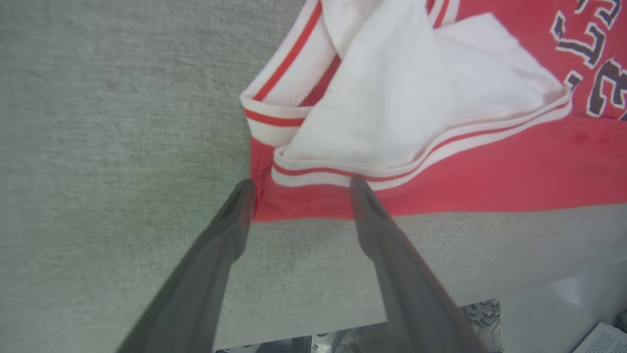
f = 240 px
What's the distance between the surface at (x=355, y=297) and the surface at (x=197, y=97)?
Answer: 15.2 centimetres.
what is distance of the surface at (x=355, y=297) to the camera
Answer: 15.9 centimetres.
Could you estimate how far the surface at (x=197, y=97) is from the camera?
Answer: 10.2 centimetres.
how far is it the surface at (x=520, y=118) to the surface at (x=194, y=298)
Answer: 16.2 centimetres.
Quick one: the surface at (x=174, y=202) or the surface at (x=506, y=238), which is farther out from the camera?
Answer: The surface at (x=506, y=238).
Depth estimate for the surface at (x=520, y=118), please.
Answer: 12.1 centimetres.
